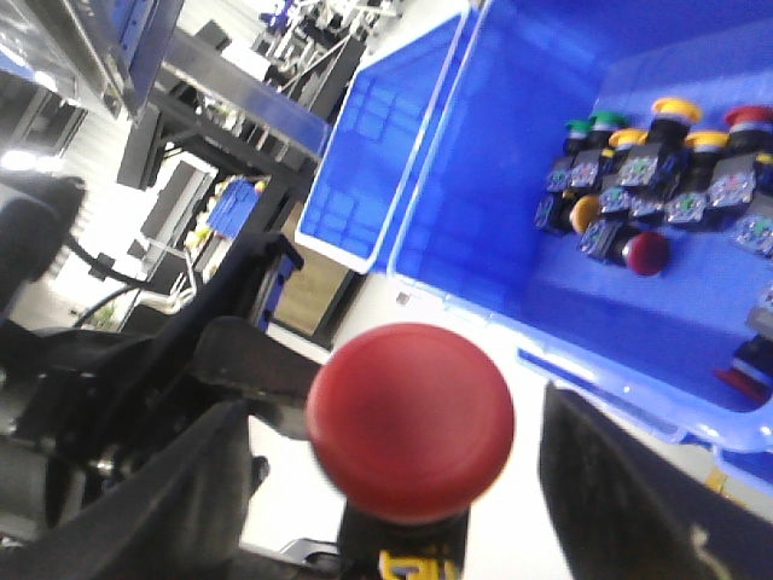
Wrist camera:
The side-to-side move that centers the gripper on the blue box at (x=632, y=341) is 20.6 centimetres right.
